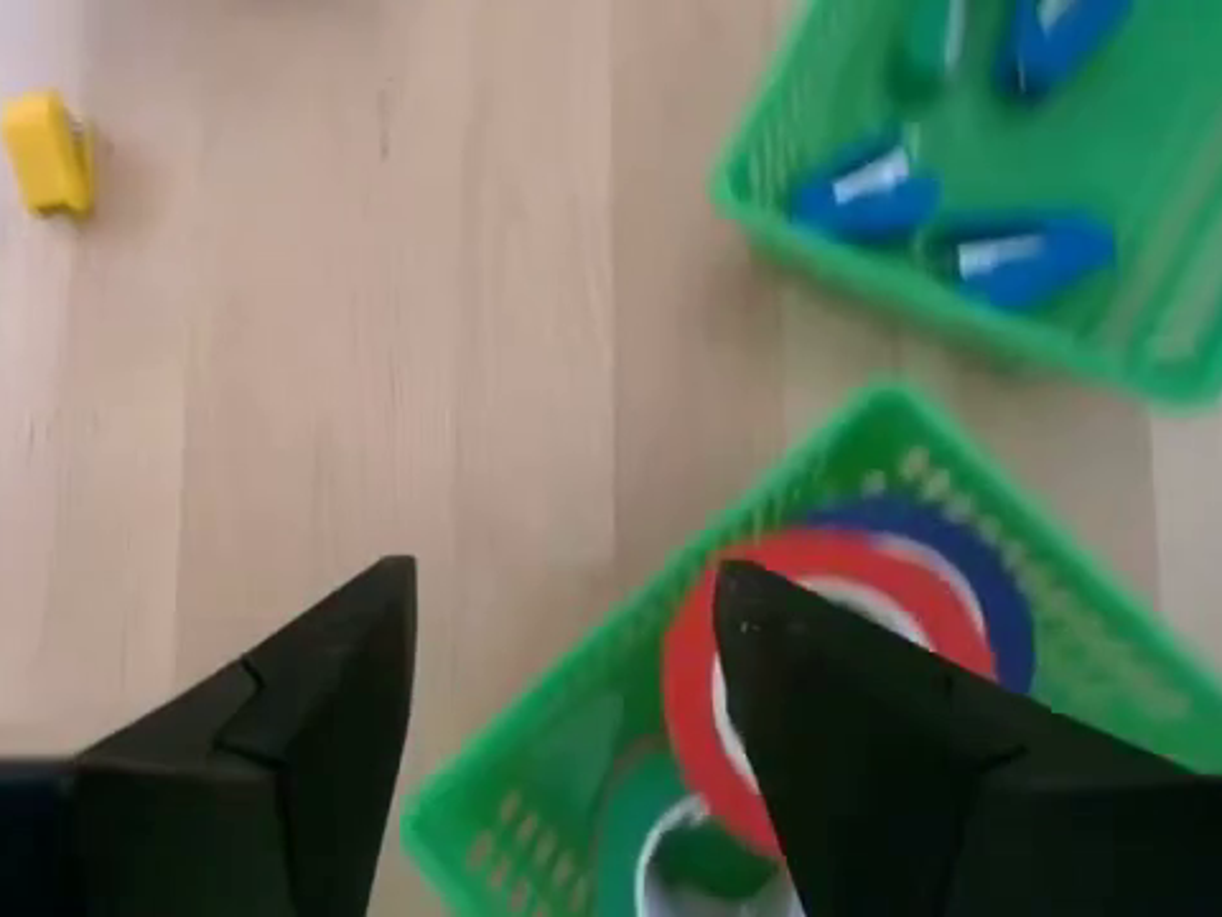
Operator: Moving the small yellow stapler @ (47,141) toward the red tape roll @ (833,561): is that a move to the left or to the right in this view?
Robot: right
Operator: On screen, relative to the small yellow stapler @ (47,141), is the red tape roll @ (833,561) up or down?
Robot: down
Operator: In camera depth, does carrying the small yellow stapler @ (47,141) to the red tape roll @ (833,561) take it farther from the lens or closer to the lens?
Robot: closer
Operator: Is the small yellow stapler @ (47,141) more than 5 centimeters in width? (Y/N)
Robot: N
